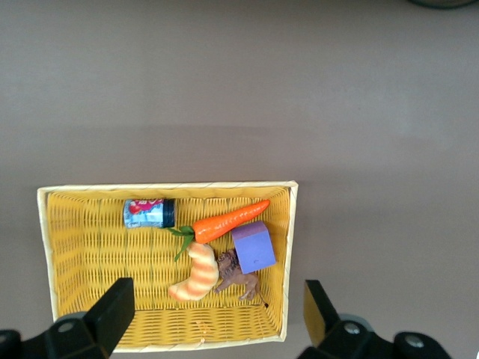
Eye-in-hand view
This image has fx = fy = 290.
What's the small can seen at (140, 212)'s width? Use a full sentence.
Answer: A grasp on the small can seen at (140, 212) requires a jaw opening of about 4.3 centimetres.
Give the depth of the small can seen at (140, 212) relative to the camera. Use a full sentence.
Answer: Relative to the camera, the small can seen at (140, 212) sits at a depth of 45.6 centimetres.
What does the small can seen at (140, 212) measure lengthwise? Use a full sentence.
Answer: Physically, the small can seen at (140, 212) is about 7.7 centimetres in length.
